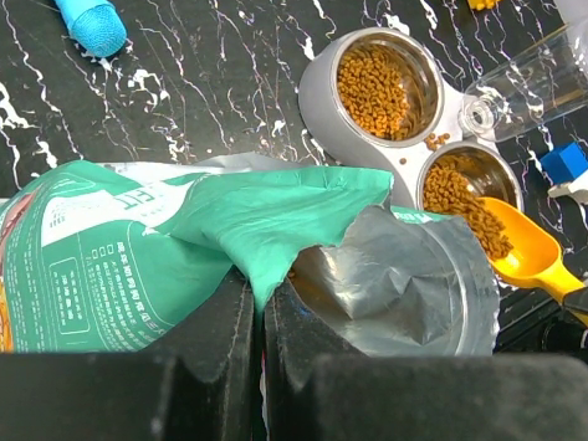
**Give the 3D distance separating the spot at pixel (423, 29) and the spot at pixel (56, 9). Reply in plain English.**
About 424 mm.

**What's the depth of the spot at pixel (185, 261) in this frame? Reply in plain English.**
Looks like 162 mm.

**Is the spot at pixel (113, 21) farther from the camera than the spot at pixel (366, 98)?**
No.

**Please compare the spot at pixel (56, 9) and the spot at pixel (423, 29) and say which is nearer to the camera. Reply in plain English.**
Looks like the spot at pixel (56, 9).

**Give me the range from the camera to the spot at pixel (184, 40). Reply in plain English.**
506 mm.

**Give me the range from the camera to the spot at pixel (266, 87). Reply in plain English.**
It's 530 mm away.

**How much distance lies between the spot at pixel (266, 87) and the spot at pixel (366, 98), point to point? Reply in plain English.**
They're about 111 mm apart.

